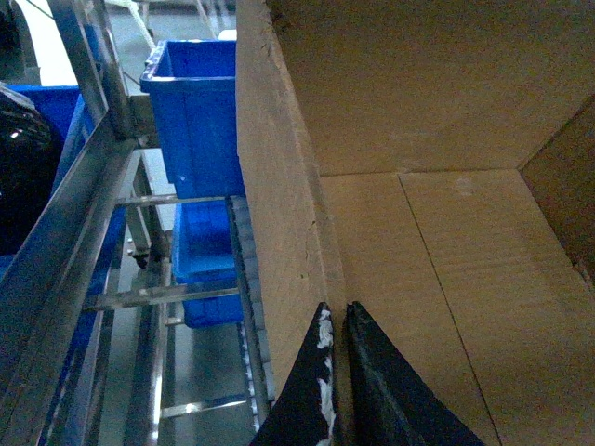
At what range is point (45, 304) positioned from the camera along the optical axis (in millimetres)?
397

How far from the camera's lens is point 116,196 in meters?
0.61

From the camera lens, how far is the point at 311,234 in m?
0.10

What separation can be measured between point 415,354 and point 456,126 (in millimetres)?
197

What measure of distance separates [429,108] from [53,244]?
1.422 feet

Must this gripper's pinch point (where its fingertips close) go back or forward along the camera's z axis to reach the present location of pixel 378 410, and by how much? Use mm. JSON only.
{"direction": "back", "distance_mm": 29}

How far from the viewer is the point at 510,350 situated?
0.30 m

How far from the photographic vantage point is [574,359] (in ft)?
1.00

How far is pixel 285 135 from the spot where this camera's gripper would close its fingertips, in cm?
6.5

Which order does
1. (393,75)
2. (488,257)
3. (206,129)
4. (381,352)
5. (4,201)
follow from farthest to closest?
(4,201)
(206,129)
(488,257)
(393,75)
(381,352)

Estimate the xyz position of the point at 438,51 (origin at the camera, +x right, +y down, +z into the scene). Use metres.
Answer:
(0.091, -0.125, 0.260)

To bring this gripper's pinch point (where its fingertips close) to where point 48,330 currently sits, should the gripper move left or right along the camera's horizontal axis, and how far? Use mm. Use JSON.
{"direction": "left", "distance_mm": 267}

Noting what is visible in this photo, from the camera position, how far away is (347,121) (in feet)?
0.99

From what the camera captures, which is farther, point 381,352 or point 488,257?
point 488,257

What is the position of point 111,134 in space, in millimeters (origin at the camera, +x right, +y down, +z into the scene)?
(-386, -191, 737)

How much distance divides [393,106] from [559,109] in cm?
15.8

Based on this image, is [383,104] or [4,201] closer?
[383,104]

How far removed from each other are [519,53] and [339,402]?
29.6cm

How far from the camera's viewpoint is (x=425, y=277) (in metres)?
0.32

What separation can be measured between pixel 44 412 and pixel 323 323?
14.37 inches

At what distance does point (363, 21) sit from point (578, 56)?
18.4 centimetres

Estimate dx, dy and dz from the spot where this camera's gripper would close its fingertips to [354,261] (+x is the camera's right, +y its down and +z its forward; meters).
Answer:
(0.032, 0.003, 0.223)

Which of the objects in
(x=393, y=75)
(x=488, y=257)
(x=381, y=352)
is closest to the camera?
(x=381, y=352)

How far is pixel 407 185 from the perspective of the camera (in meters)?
0.37

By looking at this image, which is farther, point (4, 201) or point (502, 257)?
point (4, 201)

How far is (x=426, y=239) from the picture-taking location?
34.7 cm

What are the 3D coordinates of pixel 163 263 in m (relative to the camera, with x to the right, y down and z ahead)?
(-0.426, 0.096, 1.113)
